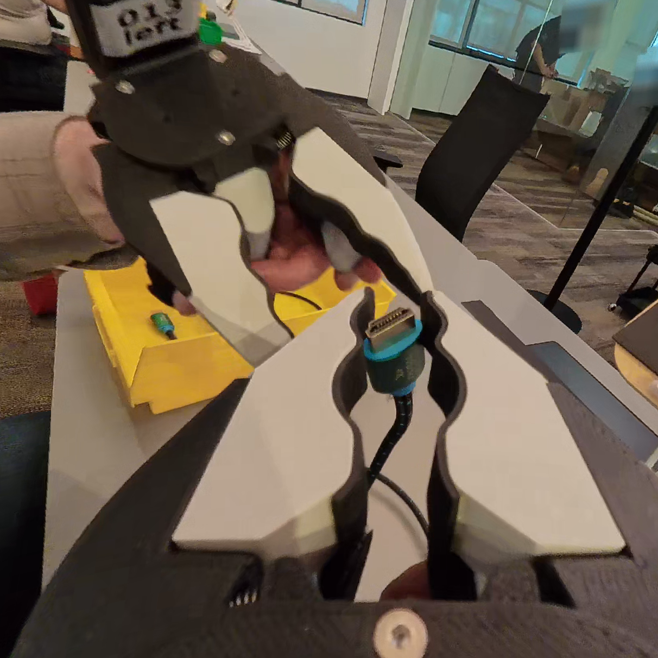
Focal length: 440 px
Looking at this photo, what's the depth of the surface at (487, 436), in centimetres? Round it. Around 8 centimetres.
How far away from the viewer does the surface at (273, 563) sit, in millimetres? 63 millimetres, roughly.
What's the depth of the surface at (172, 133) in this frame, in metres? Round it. Its depth is about 0.19 metres.
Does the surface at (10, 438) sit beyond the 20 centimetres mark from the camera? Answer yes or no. yes
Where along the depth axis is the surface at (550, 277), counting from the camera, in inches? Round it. I'd say 99 inches.
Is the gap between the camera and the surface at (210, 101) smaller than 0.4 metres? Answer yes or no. yes
